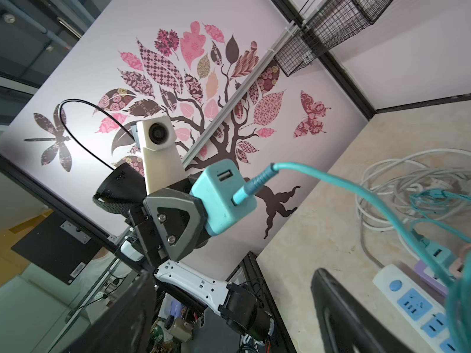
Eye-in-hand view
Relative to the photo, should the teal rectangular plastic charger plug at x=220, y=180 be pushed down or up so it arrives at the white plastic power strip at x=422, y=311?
Down.
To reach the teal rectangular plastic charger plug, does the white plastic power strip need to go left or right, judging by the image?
Left.
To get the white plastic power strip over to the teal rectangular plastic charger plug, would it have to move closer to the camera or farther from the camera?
Closer.
